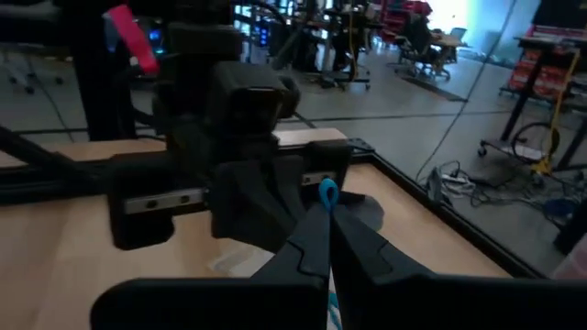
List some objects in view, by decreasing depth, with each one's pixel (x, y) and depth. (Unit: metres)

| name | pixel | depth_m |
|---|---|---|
| office chair | [415, 49] | 5.183 |
| wooden desk | [440, 39] | 5.017 |
| black metal cart | [504, 145] | 2.489 |
| office chair | [29, 22] | 0.630 |
| wooden desk | [57, 258] | 0.323 |
| pink tape strip | [136, 40] | 0.225 |

